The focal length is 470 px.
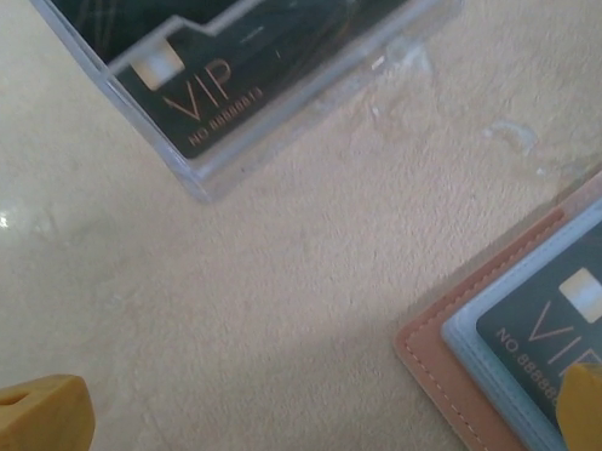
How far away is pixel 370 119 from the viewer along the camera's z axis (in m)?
0.143

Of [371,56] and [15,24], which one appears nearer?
[371,56]

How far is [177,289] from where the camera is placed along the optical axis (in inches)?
5.44

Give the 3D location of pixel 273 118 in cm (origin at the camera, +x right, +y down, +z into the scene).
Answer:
(-0.8, -3.2, 14.2)

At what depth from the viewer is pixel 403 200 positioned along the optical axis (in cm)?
13.5

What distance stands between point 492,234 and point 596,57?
0.065m

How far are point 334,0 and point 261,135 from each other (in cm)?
4.3

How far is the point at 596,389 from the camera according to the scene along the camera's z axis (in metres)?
0.081

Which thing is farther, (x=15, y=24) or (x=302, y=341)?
(x=15, y=24)

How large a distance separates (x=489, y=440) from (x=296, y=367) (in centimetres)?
5.2

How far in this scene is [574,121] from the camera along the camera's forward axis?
133 millimetres

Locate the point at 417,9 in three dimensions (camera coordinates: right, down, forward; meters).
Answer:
(0.037, -0.068, 0.146)

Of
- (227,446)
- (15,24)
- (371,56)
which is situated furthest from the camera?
(15,24)

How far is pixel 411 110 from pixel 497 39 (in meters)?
0.036

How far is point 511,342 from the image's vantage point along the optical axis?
0.111m

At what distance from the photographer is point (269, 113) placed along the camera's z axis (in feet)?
0.461

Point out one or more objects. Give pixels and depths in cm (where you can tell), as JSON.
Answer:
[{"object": "card holder", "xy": [454, 397], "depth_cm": 11.9}, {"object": "clear box", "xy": [285, 125]}, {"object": "dark card", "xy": [207, 100], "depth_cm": 12.9}]

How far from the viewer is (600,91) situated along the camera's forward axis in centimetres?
13.4
